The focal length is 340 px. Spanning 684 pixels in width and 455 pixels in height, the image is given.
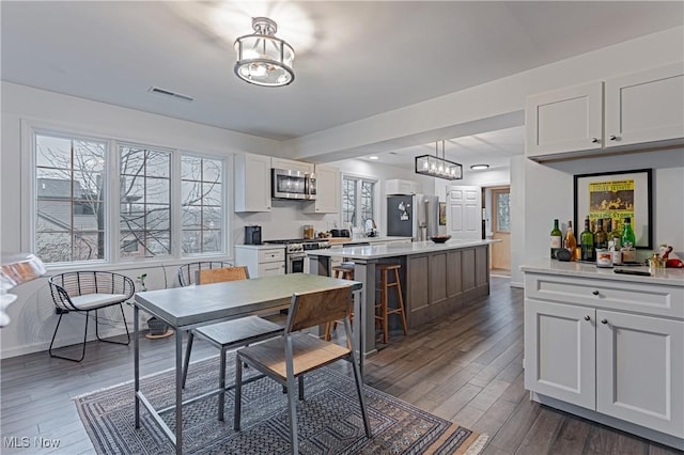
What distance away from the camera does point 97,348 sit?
344cm

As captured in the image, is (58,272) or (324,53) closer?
(324,53)

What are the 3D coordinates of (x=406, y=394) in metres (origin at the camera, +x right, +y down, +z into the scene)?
(0.47, 1.21, 2.48)

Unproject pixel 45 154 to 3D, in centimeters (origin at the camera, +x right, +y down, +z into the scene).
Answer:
(-304, -75, 352)

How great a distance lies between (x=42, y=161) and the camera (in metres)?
3.50

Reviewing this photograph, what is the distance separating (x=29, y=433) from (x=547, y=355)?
10.7 ft

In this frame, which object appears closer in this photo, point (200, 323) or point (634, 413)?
point (200, 323)

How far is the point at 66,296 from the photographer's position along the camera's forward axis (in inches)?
123

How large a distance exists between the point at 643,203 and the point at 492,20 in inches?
65.6

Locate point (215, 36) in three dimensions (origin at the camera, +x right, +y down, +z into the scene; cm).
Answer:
(-89, -134, 241)

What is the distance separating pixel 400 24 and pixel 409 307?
9.40 feet

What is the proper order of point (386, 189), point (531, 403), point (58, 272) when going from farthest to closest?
1. point (386, 189)
2. point (58, 272)
3. point (531, 403)

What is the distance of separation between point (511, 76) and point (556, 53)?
399 mm

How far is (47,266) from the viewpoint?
3.48 m

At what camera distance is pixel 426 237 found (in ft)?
23.9

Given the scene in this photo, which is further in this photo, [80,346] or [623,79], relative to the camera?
[80,346]

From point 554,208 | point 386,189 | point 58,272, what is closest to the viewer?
point 554,208

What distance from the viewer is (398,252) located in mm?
3641

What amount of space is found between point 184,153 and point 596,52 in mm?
4414

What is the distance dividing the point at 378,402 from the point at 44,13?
131 inches

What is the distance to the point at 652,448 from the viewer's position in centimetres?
190

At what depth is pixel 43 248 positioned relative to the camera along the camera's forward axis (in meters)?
3.51

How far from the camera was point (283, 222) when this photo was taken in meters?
5.46
